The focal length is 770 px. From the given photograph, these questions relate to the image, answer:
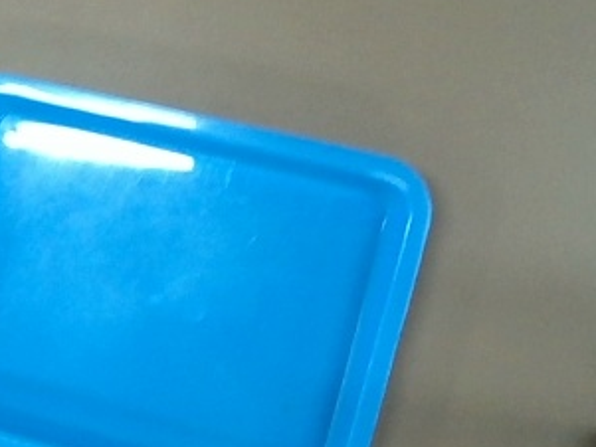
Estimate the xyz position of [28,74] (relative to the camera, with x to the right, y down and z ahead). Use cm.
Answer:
(-19.4, -10.8, 53.9)

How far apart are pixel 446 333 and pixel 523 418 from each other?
3.10 inches

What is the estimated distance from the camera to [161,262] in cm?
54.3

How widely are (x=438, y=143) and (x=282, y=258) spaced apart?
0.130 m

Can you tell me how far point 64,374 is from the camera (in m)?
0.546

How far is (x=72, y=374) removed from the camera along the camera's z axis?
0.546 m

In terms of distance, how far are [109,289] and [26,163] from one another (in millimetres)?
111

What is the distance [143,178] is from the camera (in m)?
0.540

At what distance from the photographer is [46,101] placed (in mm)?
512

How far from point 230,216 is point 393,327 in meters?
0.134

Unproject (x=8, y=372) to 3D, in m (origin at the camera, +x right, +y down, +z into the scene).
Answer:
(-0.216, 0.112, 0.546)

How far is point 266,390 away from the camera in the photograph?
546mm

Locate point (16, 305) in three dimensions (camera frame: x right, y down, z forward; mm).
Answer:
(-208, 61, 544)

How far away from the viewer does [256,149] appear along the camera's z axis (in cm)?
51.5

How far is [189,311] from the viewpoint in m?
0.544

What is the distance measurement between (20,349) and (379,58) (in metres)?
0.329

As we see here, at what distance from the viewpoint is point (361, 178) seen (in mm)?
518

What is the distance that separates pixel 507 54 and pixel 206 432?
1.084 ft
